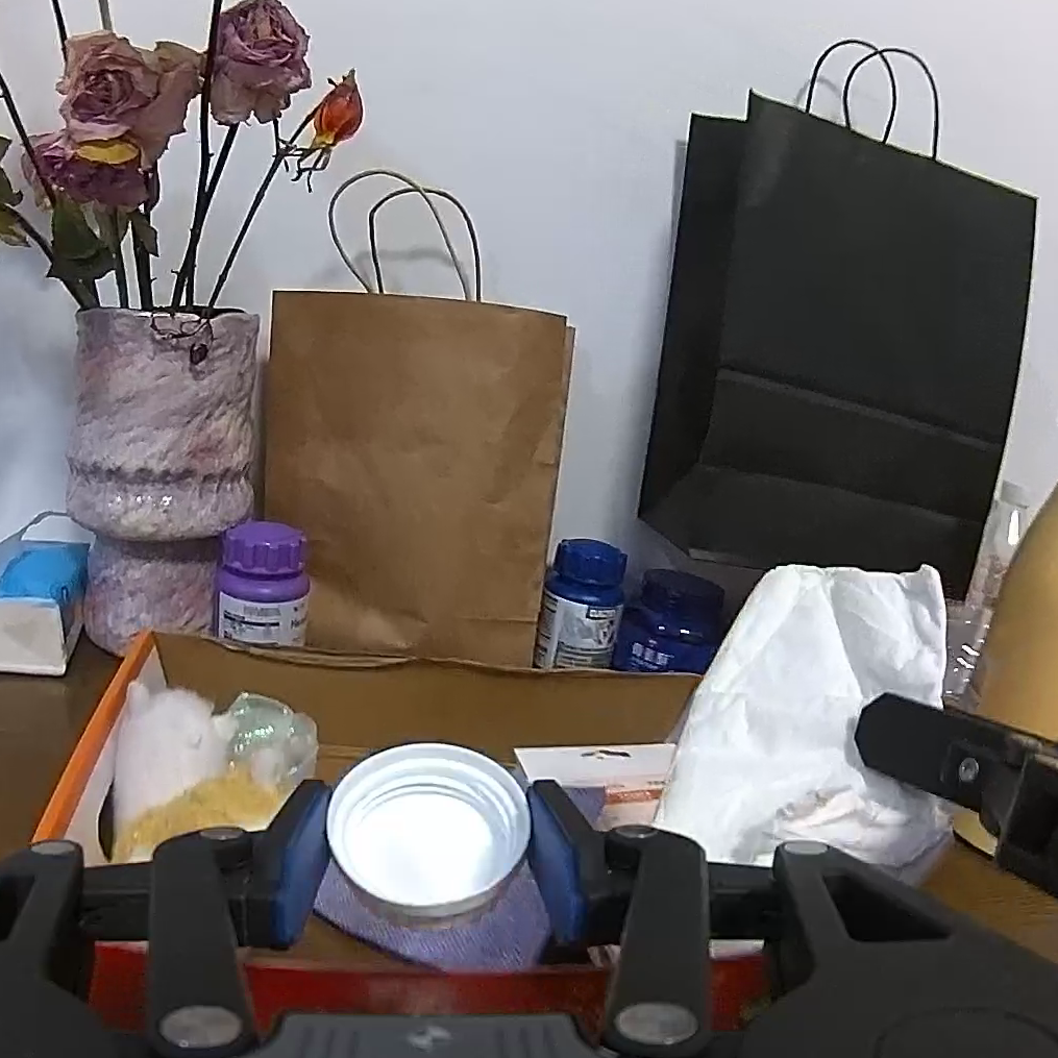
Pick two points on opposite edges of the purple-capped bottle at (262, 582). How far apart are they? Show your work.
Actual span ≈ 6.1 cm
Opposite edges: (216, 582), (309, 584)
Span in the image = √((309 - 216)² + (584 - 582)²) = 93 px
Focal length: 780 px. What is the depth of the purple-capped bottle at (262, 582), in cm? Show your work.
Distance from the camera = focal length × actual span / span in the image = 780 × 6.1 / 93 = 51.2 cm
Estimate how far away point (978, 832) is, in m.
0.401
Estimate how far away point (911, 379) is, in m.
0.449
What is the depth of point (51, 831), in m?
0.238
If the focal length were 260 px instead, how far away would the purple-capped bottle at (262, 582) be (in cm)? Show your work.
Distance from the camera = focal length × actual span / span in the image = 260 × 6.1 / 93 = 17.1 cm
